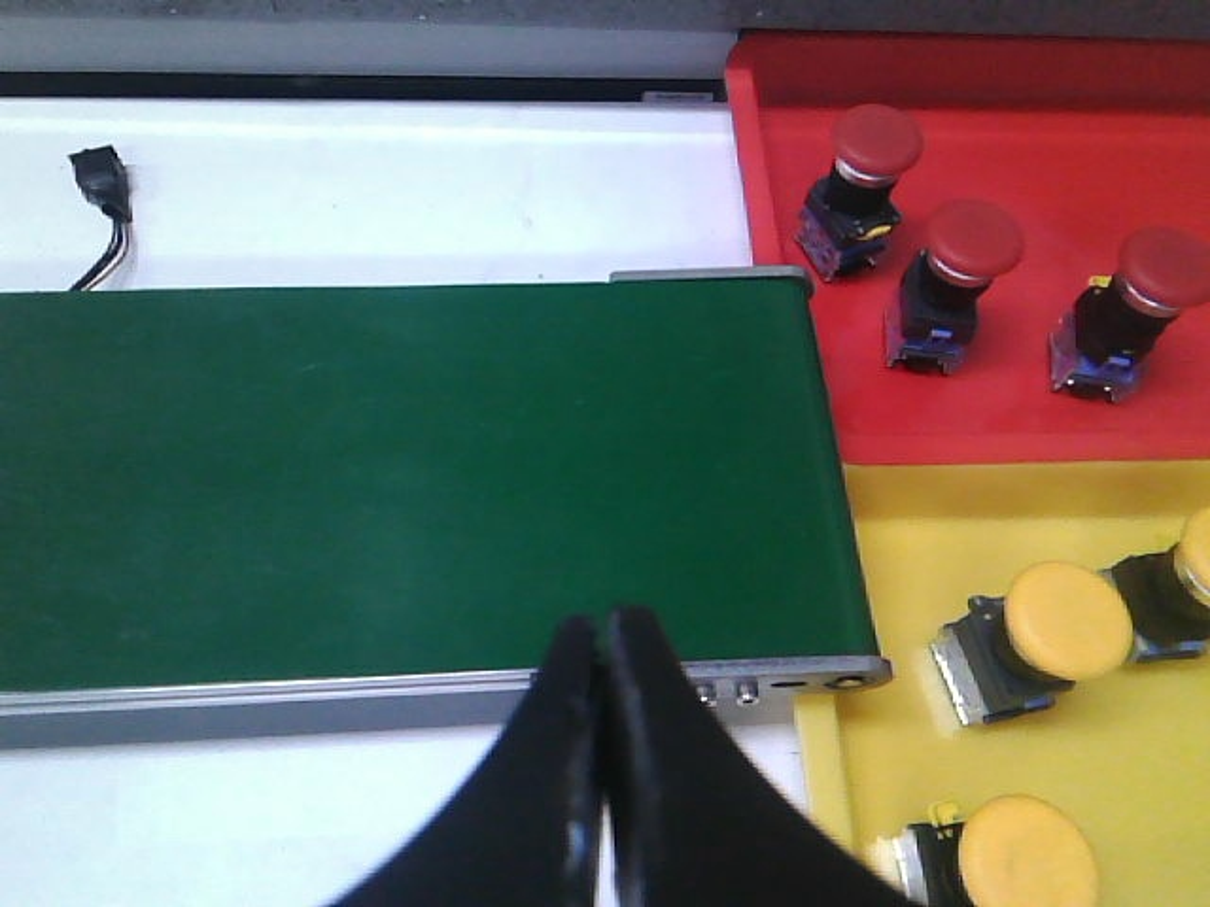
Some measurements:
Q1. If a sensor reports each object's distance from the lens in meters, which reading would be lower, the yellow button near (1023, 855) or the red button near (876, 136)?
A1. the yellow button

Q2. To spot the red tray near (1082, 136) near the end of an edge-to-edge sweep of the photo, should the sweep begin at the right or left edge?
A2. left

